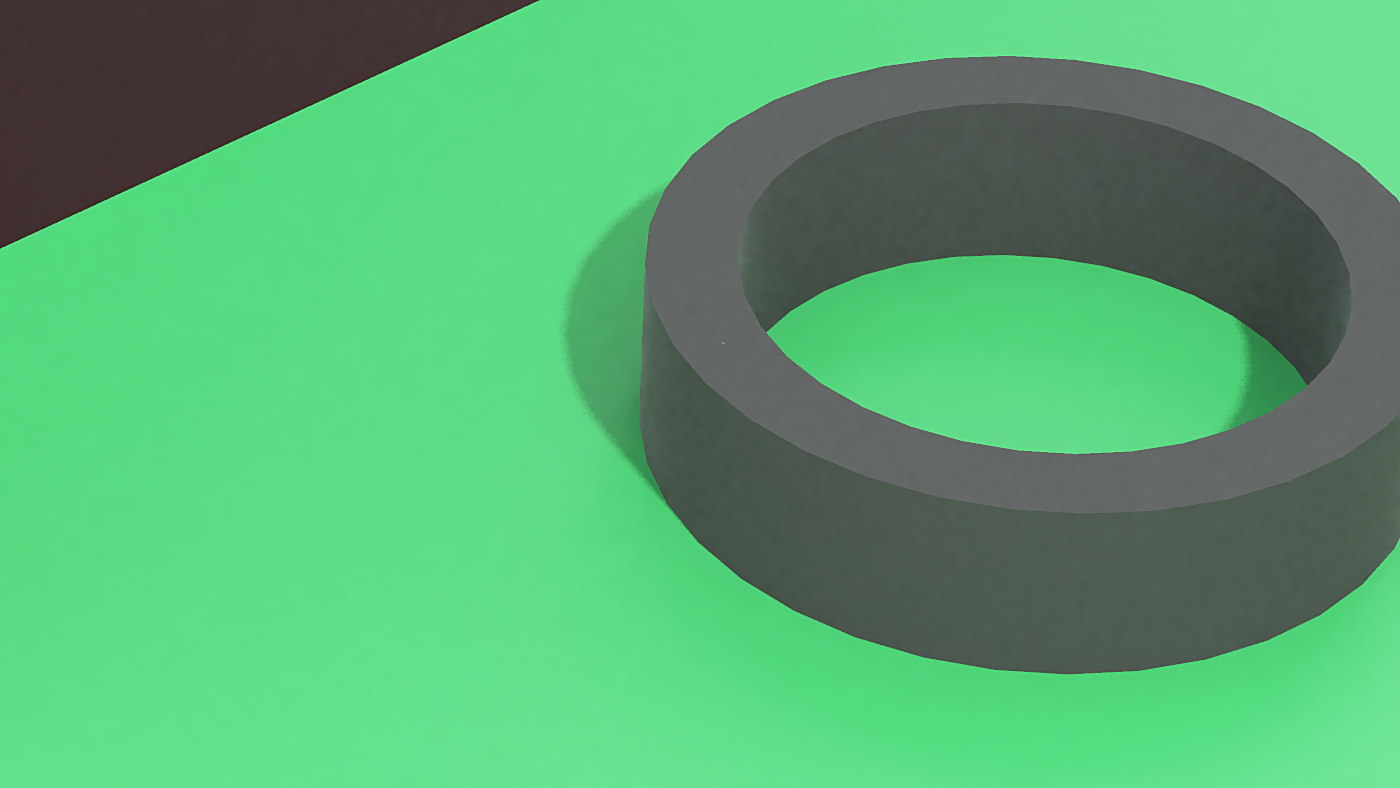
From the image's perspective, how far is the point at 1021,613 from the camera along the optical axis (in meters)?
0.560

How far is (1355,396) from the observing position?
57.2cm

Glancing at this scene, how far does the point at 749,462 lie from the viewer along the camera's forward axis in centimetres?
56.7

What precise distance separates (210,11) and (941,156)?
50.0 centimetres

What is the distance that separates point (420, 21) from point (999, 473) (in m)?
0.614

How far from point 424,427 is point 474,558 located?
0.089ft

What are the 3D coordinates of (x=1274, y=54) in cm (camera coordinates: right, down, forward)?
(8.2, -4.8, 67.9)

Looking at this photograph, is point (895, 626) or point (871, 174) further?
point (871, 174)

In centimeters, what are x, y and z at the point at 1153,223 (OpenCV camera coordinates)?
(6.0, -2.2, 62.7)

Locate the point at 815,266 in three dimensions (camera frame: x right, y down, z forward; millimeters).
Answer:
(15, -17, 623)

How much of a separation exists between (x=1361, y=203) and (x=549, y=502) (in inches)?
4.35

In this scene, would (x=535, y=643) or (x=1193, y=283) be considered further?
(x=1193, y=283)

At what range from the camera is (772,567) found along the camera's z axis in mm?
572

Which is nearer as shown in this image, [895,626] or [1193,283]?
[895,626]

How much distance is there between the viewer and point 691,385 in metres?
0.573

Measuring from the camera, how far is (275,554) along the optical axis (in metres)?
0.578

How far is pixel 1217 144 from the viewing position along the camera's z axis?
615mm

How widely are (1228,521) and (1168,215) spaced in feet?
0.259

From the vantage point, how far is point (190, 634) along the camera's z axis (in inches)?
22.24

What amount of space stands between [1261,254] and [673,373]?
8.7 cm

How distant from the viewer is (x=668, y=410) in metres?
0.581
